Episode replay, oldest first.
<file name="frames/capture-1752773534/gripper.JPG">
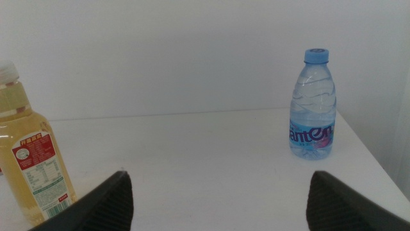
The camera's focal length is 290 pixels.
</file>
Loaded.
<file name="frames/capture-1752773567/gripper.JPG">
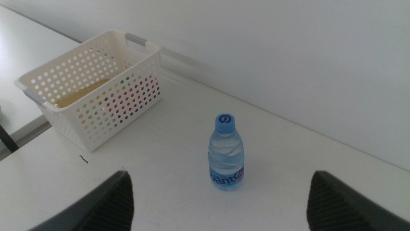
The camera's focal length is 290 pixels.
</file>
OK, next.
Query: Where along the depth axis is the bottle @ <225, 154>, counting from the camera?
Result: 46.7 cm
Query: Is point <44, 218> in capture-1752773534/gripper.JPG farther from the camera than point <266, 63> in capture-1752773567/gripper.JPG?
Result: no
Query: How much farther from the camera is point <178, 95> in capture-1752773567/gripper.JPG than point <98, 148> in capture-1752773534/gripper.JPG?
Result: 21.6 cm
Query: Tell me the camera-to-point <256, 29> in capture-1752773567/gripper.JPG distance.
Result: 56.9 cm
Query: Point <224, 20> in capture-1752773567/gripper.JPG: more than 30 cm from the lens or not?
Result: yes
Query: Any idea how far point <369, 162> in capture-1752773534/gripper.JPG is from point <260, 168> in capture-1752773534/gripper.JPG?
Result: 16.0 cm
